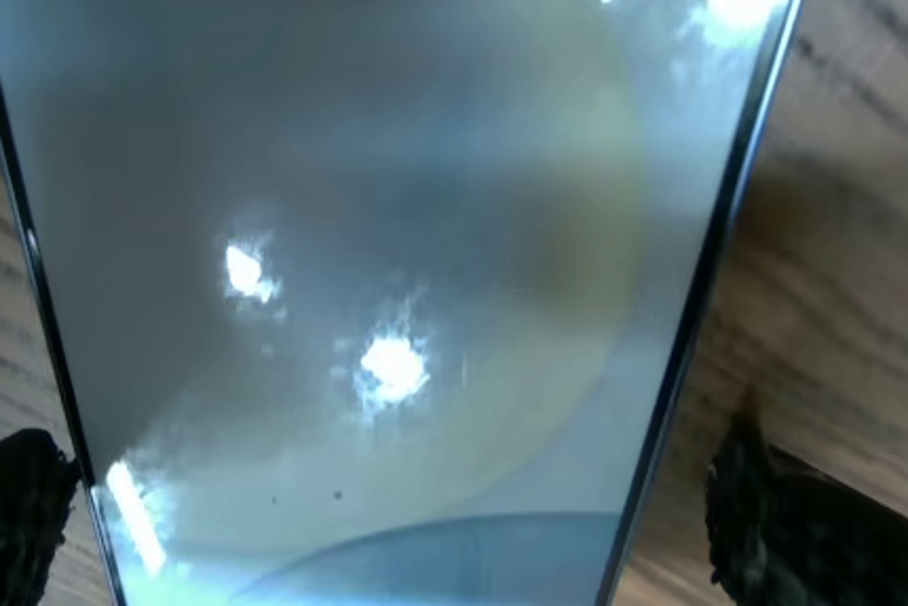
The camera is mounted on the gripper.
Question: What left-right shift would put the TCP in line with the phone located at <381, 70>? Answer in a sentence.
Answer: My estimate is 1 mm to the left.

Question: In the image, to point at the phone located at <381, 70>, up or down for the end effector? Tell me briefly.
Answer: Up.

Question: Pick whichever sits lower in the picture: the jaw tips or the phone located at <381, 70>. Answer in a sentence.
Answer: The jaw tips are lower in the picture.

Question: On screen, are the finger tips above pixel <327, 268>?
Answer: No.

